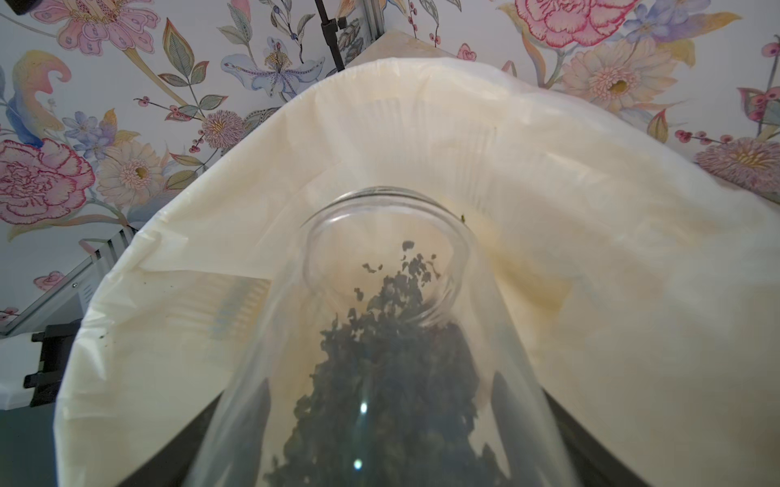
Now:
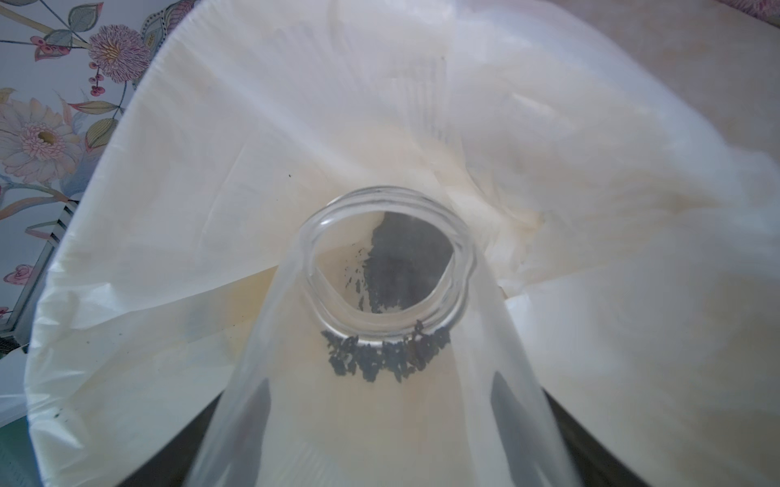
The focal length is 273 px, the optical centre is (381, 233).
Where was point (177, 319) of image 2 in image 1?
[213, 303]
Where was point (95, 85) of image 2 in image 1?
[195, 145]
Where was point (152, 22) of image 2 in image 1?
[254, 115]
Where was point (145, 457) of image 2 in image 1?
[142, 416]
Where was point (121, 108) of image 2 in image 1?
[204, 166]
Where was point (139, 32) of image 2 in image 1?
[243, 119]
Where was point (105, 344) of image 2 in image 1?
[157, 293]
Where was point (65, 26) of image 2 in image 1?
[196, 104]
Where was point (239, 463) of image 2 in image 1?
moved
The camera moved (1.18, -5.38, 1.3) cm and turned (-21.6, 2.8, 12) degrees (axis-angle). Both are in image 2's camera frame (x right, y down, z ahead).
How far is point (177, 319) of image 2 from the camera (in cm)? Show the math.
In image 1: (213, 303)
Lens distortion: small
With the camera's turn undone = (213, 303) rotated by (21.6, -2.8, -12) degrees = (210, 234)
Disparity in y = 234 - 319 = -85 px
Pixels from centre = 234 - 233 = 1 px
Depth = (focal length × move down - pixels from centre × move ahead) / disparity = (273 × (-5.38) - 1 × 1.3) / (-85) = (-1468.74 - 1.3) / (-85) = -1470.04 / (-85) = 17.3 cm
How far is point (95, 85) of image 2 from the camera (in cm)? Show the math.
In image 1: (195, 145)
Lens distortion: small, but non-square pixels can throw off triangulation
Estimated depth ≈ 48.1 cm
